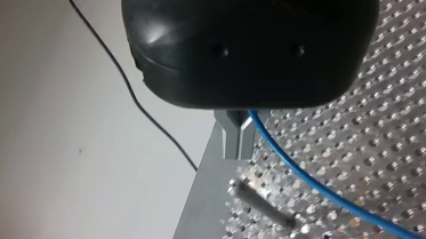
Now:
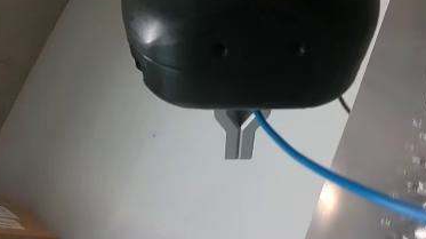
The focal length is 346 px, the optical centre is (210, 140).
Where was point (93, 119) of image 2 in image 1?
[17, 133]
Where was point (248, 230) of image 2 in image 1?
out of view
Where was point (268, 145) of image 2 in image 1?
[186, 162]
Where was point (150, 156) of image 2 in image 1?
[76, 171]
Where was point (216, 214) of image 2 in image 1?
[139, 227]
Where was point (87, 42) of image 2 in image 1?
[10, 51]
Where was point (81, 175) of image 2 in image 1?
[6, 191]
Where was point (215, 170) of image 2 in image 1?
[138, 186]
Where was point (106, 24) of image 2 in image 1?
[30, 33]
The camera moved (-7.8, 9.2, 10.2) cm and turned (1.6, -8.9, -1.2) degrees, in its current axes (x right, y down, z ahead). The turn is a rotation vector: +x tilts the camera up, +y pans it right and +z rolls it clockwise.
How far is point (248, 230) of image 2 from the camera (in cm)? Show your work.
Match in image 1: out of view, so can't triangulate
Depth by eye ≈ 100.2 cm
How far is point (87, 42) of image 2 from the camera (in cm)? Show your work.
Match in image 1: (10, 51)
Lens distortion: small
Corrected for the turn = (10, 51) rotated by (-1.6, 8.9, 1.2) degrees = (79, 64)
Disparity in y = 64 - 42 = 22 px
Pixels from centre = 64 - 140 = -76 px
Depth = (focal length × move down - pixels from centre × move ahead) / disparity = (346 × 9.2 - (-76) × 10.2) / 22 = (3183.2 - (-775.2)) / 22 = 3958.4 / 22 = 179.9 cm
